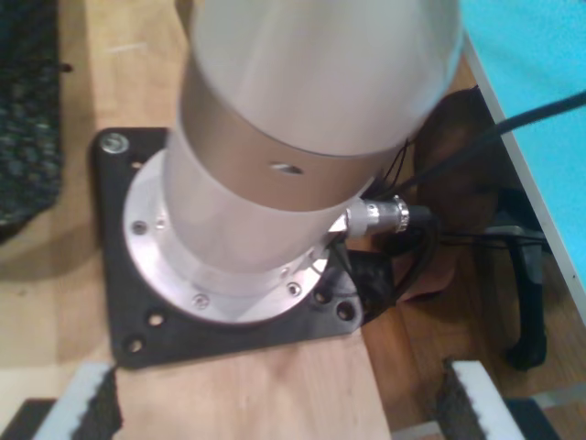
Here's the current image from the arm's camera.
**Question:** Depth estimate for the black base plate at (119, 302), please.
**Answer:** About 30.0 cm

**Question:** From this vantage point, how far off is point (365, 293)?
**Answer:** About 34.8 cm

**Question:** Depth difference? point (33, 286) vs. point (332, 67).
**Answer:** About 15.8 cm

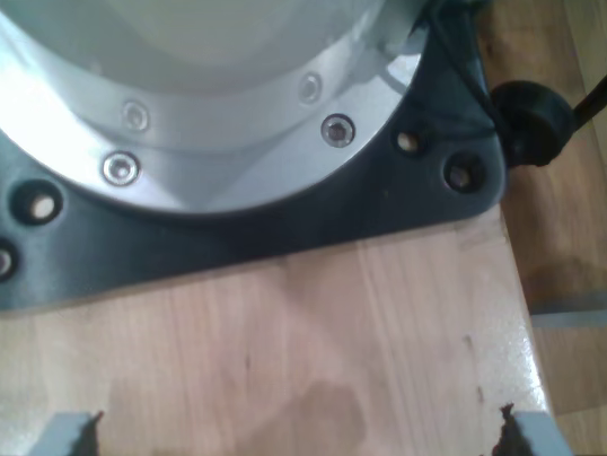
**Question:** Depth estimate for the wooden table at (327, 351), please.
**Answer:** About 18.4 cm

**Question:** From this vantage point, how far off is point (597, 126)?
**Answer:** About 103.0 cm

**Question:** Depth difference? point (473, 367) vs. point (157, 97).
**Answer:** About 8.4 cm

